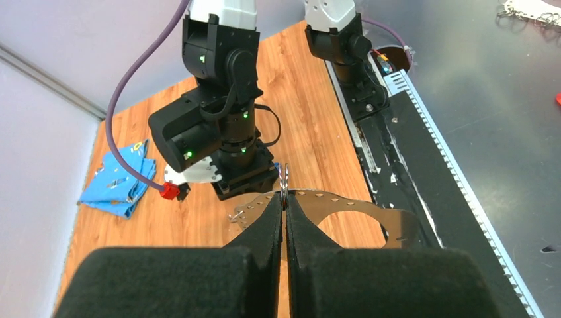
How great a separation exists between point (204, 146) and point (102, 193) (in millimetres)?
513

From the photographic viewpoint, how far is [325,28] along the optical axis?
1.404 ft

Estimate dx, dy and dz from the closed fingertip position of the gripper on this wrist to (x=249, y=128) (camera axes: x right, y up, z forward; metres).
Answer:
(-0.044, 0.061, 0.212)

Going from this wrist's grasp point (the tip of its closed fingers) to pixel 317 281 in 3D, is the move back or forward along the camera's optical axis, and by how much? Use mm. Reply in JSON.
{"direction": "back", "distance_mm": 117}

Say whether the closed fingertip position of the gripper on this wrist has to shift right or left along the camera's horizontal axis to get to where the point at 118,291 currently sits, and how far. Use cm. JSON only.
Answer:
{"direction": "left", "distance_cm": 1.8}

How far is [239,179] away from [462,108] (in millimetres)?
366

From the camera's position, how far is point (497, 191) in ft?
1.248

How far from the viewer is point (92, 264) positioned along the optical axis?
3.4 centimetres

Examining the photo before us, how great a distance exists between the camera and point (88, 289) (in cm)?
3.2

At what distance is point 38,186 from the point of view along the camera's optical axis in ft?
2.259

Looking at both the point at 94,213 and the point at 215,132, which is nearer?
the point at 215,132

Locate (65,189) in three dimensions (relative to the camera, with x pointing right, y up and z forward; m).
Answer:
(-0.581, -0.072, 0.747)

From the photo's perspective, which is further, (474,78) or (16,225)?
(16,225)

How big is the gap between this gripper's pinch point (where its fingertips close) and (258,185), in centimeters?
29.3

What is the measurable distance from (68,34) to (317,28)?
0.663m

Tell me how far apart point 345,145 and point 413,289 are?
0.485m

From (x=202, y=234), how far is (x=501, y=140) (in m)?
0.518

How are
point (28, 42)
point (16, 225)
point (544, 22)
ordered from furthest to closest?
point (28, 42), point (16, 225), point (544, 22)

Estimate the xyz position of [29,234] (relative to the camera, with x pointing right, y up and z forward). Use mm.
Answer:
(-579, -163, 638)

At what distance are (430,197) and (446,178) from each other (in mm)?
37

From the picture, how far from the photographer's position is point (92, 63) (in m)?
0.783

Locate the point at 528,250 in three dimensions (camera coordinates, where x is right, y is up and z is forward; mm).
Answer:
(293, -107, 340)

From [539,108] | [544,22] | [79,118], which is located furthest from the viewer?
[79,118]

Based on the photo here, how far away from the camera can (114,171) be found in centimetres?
71.3

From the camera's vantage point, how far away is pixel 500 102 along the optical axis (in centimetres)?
43.1

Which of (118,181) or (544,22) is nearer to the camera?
(544,22)

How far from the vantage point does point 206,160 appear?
39.7 cm
